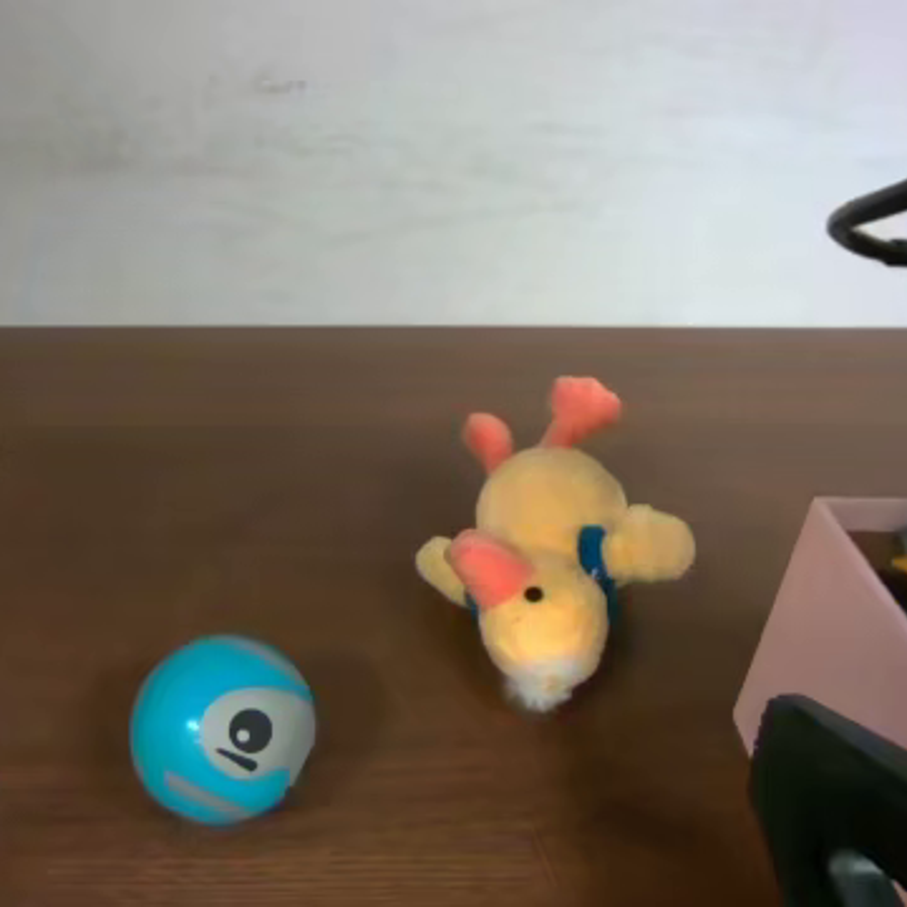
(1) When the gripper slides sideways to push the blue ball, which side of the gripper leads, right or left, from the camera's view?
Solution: left
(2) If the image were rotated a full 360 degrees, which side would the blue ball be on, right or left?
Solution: left
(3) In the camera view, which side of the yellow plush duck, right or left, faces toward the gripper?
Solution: left
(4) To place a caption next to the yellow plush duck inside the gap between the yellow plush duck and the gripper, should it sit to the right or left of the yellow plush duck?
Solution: left
